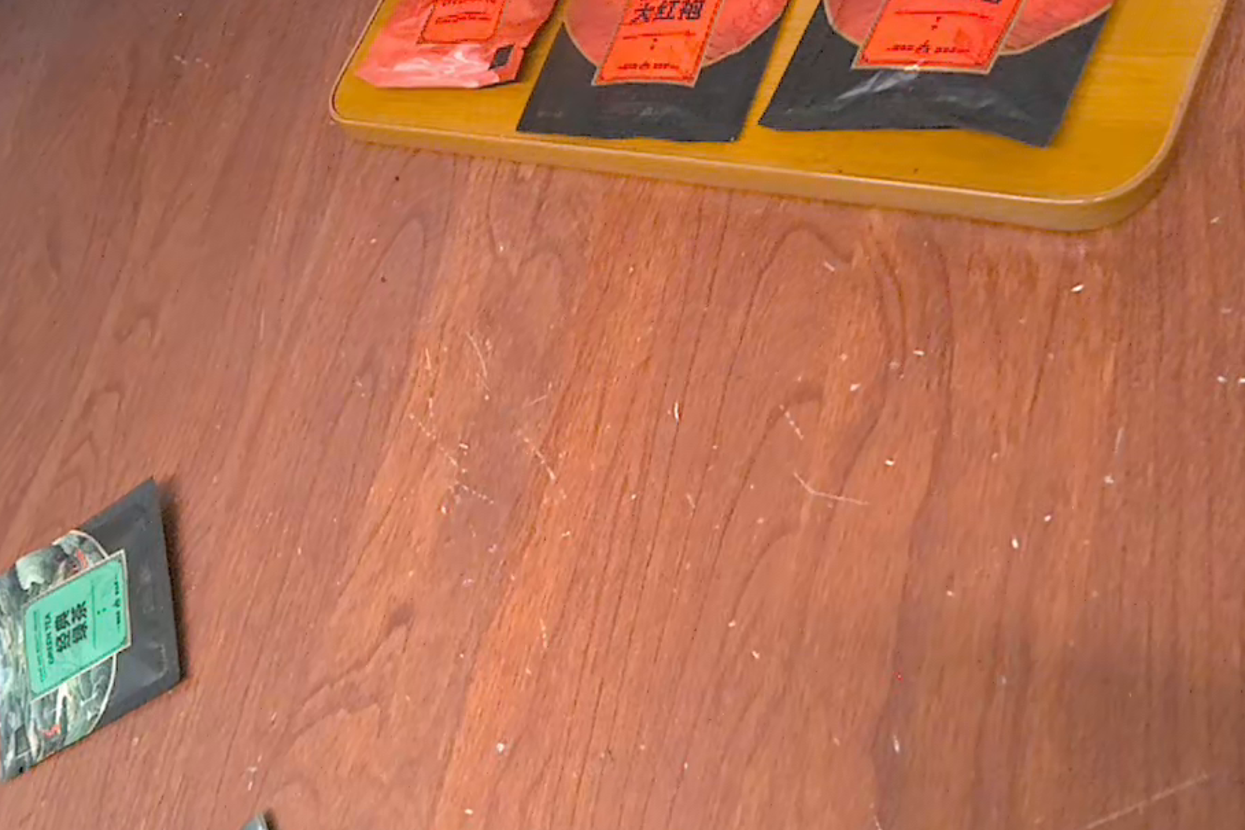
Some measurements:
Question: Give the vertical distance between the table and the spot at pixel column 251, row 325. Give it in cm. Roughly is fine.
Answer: 0 centimeters.

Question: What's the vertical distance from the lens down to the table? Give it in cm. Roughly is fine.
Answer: 23 centimeters.

